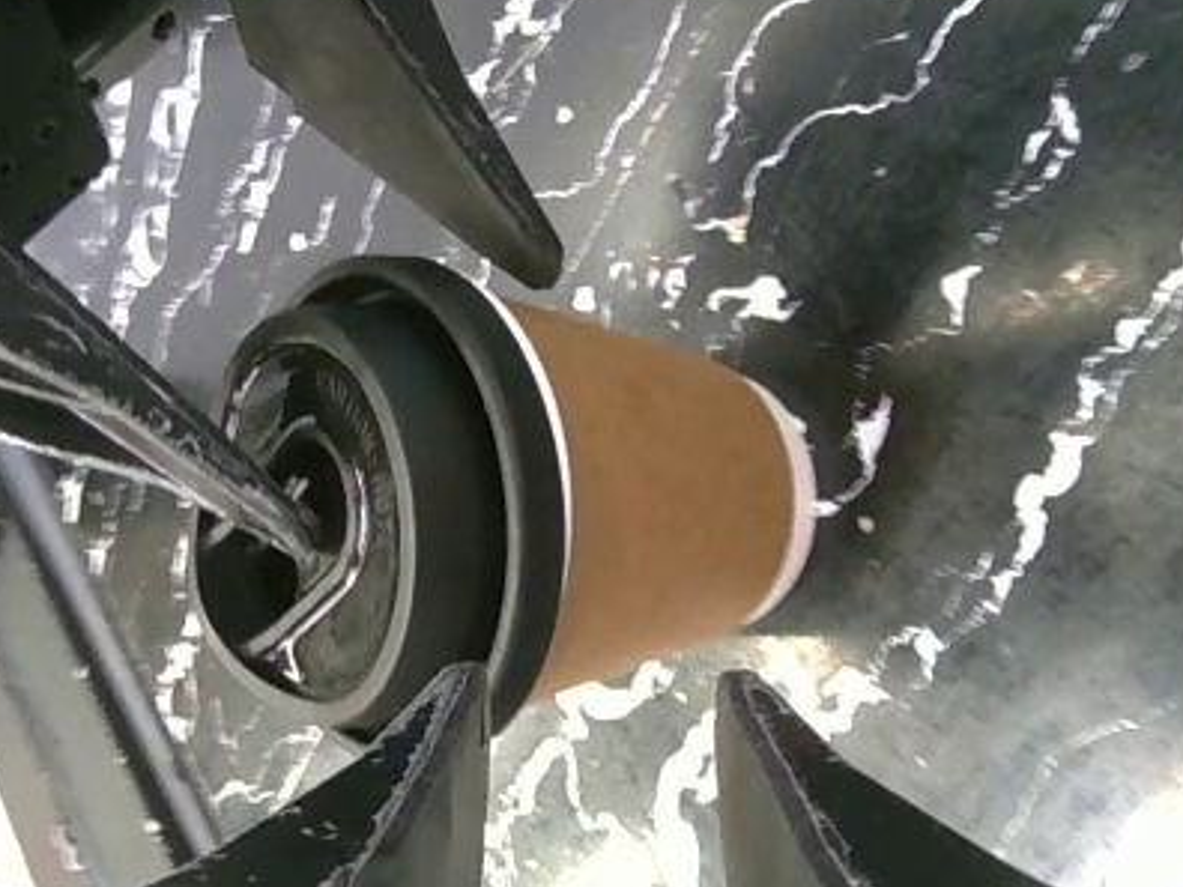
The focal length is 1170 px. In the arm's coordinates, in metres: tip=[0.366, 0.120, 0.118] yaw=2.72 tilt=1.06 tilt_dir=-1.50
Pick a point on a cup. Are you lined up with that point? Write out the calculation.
Cup: at (560, 500)
Spot straight below the gripper: (968, 638)
Offset right in the image ≈ -0.026 m
Offset up in the image ≈ 0.026 m
Image right, in the arm's axes = (cos(yaw), sin(yaw)) = (cos(2.72), sin(2.72)) = (-0.912, 0.409)
Image up, in the arm's axes = (-sin(yaw), cos(yaw)) = (-0.409, -0.912)
Move = offset right * image right + offset up * image up = -0.026 * (-0.912, 0.409) + 0.026 * (-0.409, -0.912) = (0.013, -0.034) m
Target = tip + move = (0.366, 0.120) + (0.013, -0.034) = (0.379, 0.086) m
Length of the move = sqrt(0.013^2 + (-0.034)^2) = 0.036 m
Lined up (within 0.02 m)? 0.036 >= 0.02, so no
